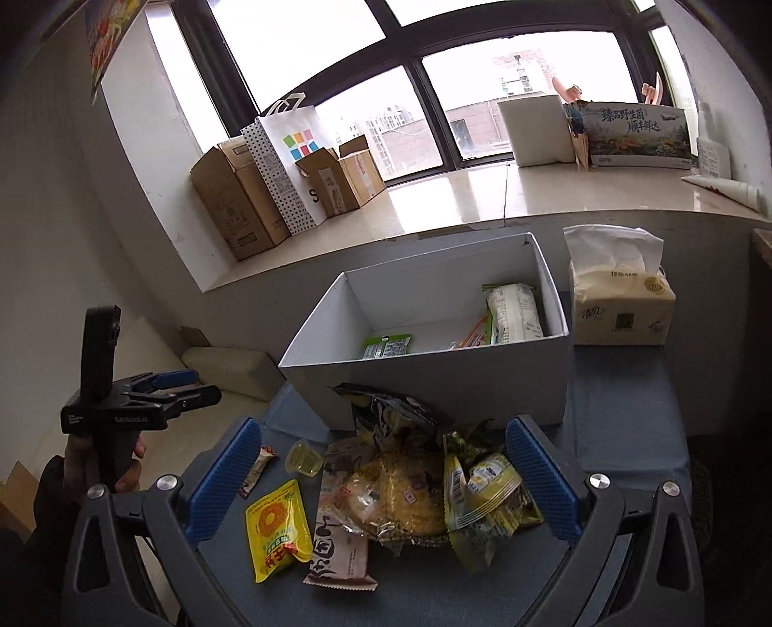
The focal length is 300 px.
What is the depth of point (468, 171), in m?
0.737
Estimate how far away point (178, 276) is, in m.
0.868
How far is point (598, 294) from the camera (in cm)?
26.2
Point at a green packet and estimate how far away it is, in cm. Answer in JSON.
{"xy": [386, 347], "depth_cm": 44.1}
